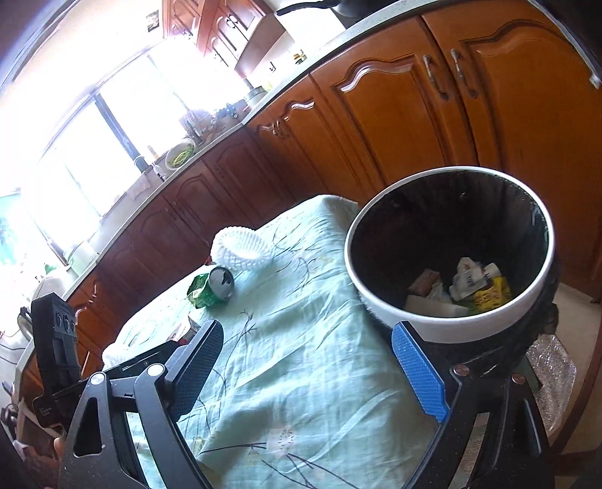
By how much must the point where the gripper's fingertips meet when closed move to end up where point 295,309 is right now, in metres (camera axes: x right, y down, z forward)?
(-0.012, 0.015, 0.099)

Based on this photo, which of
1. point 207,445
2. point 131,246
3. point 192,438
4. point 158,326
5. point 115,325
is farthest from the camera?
point 131,246

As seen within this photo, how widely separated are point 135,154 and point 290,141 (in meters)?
1.532

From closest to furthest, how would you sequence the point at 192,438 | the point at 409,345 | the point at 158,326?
the point at 409,345 → the point at 192,438 → the point at 158,326

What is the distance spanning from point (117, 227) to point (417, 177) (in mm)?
2132

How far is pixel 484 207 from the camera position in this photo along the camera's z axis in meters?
0.202

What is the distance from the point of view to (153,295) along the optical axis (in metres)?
1.351

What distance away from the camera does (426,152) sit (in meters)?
0.511

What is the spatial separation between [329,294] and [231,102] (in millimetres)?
1893

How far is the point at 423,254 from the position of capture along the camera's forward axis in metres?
0.278

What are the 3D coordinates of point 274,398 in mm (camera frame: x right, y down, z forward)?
(-26, 114, 161)

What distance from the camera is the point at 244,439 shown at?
0.144 meters

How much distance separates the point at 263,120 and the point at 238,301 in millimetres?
1100

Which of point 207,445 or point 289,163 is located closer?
point 207,445

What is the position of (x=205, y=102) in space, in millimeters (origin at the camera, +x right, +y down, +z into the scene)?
(-842, -1305, 1478)

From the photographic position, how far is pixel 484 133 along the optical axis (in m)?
0.326

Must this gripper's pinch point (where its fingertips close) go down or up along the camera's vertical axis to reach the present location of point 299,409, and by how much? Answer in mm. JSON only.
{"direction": "down", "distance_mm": 76}

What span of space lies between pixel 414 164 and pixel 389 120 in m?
0.149

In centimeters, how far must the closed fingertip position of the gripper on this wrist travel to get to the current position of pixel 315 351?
6.9

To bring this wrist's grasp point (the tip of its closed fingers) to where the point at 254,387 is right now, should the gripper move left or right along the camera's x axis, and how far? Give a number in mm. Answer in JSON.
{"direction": "left", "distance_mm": 46}

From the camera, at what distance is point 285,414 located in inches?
5.81

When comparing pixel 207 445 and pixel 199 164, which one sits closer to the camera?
pixel 207 445

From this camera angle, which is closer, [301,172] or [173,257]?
[301,172]

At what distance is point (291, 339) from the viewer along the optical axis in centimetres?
20.7

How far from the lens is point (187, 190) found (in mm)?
1281

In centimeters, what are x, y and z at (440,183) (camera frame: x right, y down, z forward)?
(15.6, -8.7, 22.6)

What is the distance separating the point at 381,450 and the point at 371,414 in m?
0.027
